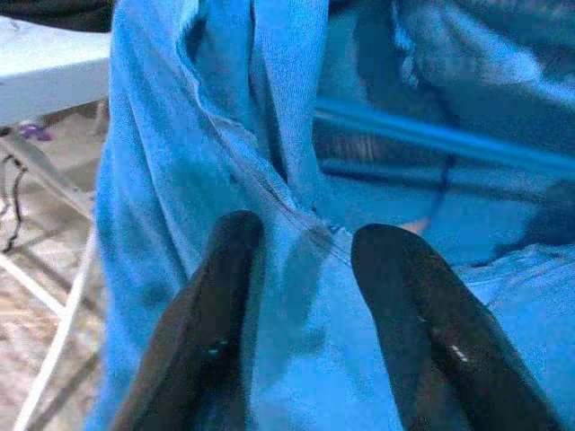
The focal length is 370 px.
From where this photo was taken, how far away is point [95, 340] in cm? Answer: ~90.3 cm.
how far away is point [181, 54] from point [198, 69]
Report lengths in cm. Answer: ~0.6 cm.
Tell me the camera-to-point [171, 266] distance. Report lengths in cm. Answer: ~13.3 cm.
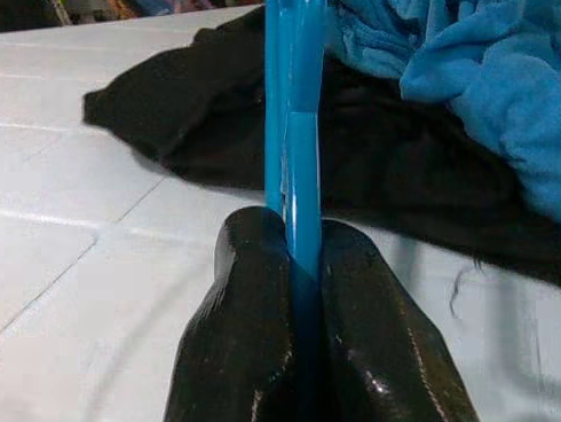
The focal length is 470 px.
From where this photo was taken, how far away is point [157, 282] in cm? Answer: ~22.8 cm.
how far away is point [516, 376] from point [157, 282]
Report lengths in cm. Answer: ~16.4 cm.
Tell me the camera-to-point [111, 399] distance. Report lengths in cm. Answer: ~17.5 cm.
